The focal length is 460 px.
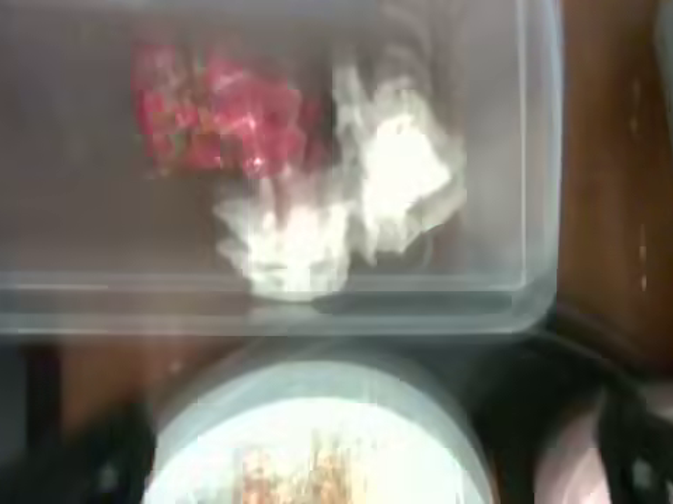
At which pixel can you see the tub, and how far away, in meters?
(532, 167), 0.263 meters

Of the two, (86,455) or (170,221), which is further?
(170,221)

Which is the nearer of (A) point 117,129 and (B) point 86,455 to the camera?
(B) point 86,455

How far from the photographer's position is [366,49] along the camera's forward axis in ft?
0.86

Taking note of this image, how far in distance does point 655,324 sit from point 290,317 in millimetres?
218

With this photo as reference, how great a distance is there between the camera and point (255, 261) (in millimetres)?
249

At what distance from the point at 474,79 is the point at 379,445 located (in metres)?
0.22

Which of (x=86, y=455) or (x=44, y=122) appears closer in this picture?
(x=86, y=455)

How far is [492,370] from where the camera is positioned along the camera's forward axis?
24.9 cm

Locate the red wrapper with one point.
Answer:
(216, 104)

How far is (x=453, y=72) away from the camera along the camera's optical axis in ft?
0.87

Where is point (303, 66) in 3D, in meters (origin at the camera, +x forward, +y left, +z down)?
(0.260, 0.018, -0.105)

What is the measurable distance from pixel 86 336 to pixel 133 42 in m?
0.16

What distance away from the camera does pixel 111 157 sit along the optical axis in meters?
0.25

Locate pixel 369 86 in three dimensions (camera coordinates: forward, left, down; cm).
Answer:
(26.0, -1.9, -9.5)

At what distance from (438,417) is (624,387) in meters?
0.12

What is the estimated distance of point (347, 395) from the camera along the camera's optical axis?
24.2 cm

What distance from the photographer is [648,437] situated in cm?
7.1

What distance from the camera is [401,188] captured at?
25.6 cm
